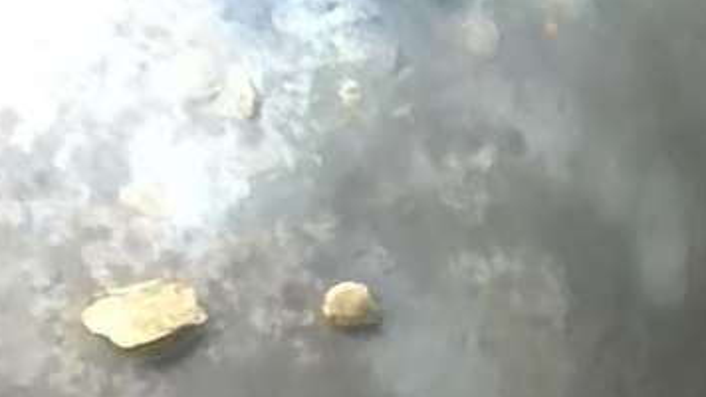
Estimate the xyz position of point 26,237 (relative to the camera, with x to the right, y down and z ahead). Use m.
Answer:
(-0.196, 0.023, 0.730)

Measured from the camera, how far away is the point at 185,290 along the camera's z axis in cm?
71.4

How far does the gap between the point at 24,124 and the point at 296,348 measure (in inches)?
8.67

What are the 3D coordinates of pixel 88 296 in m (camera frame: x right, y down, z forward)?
(-0.156, 0.058, 0.719)

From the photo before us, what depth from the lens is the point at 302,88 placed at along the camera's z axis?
0.768 m

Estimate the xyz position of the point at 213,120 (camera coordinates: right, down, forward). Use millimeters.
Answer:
(-88, -49, 760)

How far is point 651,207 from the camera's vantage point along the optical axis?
0.744 metres

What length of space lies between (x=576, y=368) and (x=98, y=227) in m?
0.294

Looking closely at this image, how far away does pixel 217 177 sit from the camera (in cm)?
75.4

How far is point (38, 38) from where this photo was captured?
0.790 meters

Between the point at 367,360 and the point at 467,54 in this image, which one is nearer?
the point at 367,360

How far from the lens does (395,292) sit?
726mm

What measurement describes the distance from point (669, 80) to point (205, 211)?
0.311 m

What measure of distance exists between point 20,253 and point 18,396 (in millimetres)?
84

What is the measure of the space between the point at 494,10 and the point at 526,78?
0.051 m

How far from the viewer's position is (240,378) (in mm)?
710

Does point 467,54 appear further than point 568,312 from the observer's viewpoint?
Yes

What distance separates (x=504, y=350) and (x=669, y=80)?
0.213 metres

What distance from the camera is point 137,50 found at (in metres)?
0.784

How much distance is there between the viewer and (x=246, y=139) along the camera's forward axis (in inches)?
30.10
